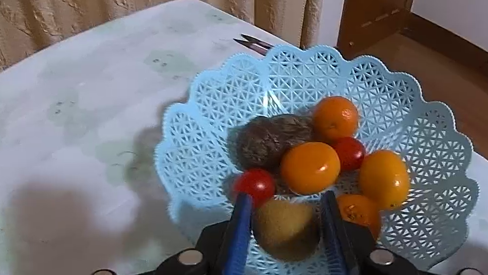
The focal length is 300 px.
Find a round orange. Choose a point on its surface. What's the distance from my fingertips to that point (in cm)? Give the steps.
Where the fingertips would meet: at (285, 202), depth ≈ 13.1 cm
Round orange: at (336, 118), depth ≈ 23.2 cm
Ahead = object depth − fingertip depth = 23.2 − 13.1 = 10.1 cm
Right of the fingertips ≈ 3.9 cm
Down from the fingertips ≈ -4.0 cm
Distance = √(ahead² + right² + down²) = √(10.1² + 3.9² + (-4.0)²) = 11.5 cm
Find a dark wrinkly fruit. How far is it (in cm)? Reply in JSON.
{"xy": [262, 140], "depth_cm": 20.8}
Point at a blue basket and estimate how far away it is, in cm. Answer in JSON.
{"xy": [429, 114], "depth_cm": 22.6}
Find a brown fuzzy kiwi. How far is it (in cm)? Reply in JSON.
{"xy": [286, 231], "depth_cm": 10.7}
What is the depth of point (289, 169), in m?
0.197
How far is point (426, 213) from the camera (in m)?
0.182
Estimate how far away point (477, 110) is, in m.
1.607
